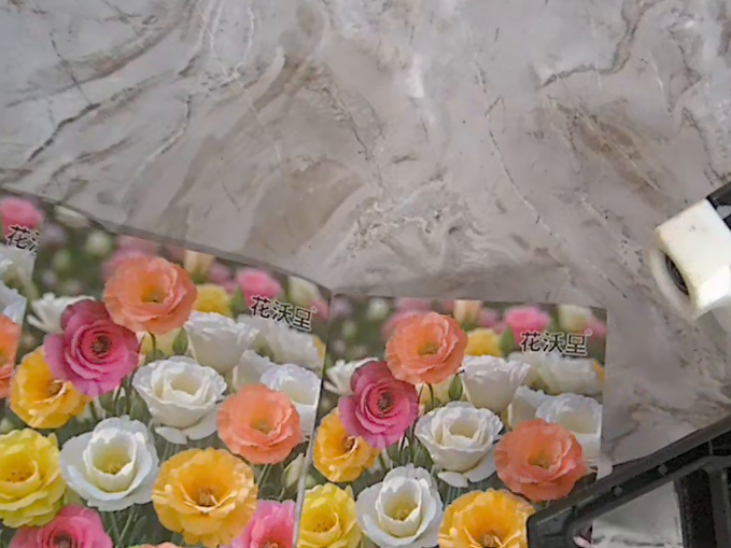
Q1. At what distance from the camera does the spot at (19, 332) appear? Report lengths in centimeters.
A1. I'd say 28.9cm.

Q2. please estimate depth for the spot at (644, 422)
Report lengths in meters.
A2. 0.327m from the camera.

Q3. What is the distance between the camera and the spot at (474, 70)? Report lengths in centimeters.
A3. It's roughly 38.1cm from the lens.

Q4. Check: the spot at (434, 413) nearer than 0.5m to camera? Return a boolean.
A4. True

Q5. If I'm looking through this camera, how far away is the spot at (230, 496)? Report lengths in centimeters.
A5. Roughly 27.9cm.

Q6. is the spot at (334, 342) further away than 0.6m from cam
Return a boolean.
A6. False

